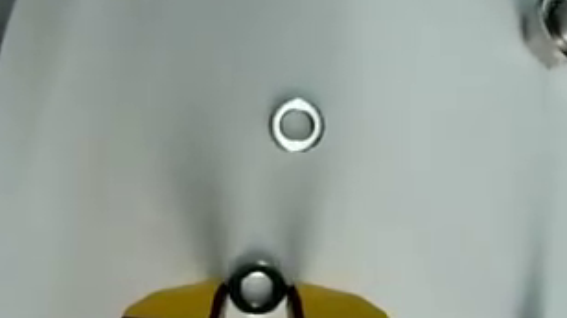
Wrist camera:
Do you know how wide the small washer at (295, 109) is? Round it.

approx. 2 cm

